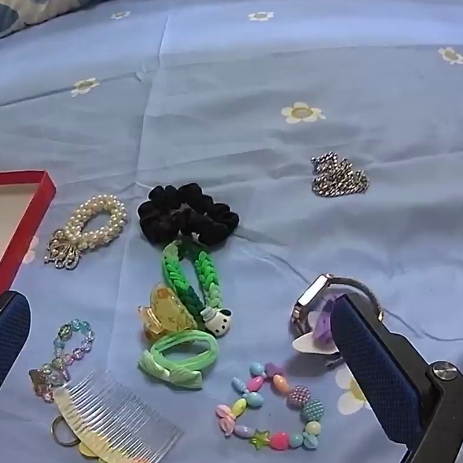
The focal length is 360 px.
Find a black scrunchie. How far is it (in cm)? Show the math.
Location: (185, 209)
Edge pixels: (138, 213), (237, 214)
Apparent size = sqrt((237 - 138)**2 + (214 - 213)**2) = 99 px
Actual size ~ 8.9 cm
Depth = focal length * actual size / apparent size = 360 * 8.9 / 99 = 32.4 cm
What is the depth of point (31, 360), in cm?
24.7
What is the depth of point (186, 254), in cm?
29.2
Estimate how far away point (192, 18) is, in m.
0.65
